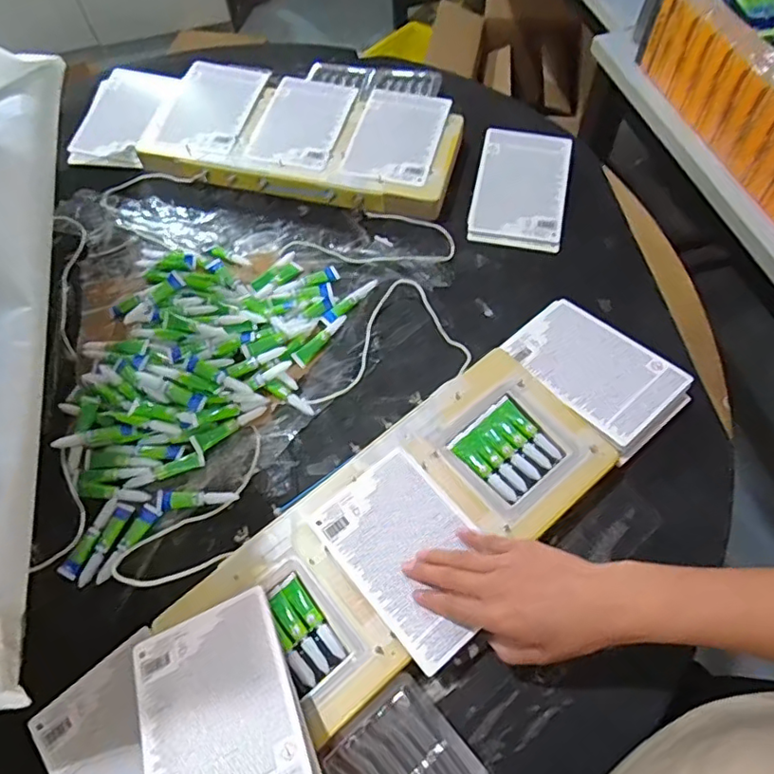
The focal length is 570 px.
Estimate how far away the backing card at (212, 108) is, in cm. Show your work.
Edges: (230, 65), (184, 154)
Actual size ≈ 14.3 cm
Apparent size = √((230 − 184)² + (154 − 65)²) = 100 px
Distance = focal length × actual size / apparent size = 570 × 14.3 / 100 = 81.5 cm
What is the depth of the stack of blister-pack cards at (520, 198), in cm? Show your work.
Edges: (528, 132), (512, 247)
Actual size ≈ 15.3 cm
Apparent size = √((528 − 512)² + (247 − 132)²) = 116 px
Distance = focal length × actual size / apparent size = 570 × 15.3 / 116 = 75.2 cm
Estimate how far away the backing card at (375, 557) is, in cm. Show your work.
Edges: (348, 485), (471, 640)
Actual size ≈ 17.7 cm
Apparent size = √((471 − 348)² + (640 − 485)²) = 198 px
Distance = focal length × actual size / apparent size = 570 × 17.7 / 198 = 51.0 cm
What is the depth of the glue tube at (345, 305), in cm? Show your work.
Edges: (324, 325), (375, 279)
Actual size ≈ 8.2 cm
Apparent size = √((375 − 324)² + (325 − 279)²) = 69 px
Distance = focal length × actual size / apparent size = 570 × 8.2 / 69 = 67.7 cm
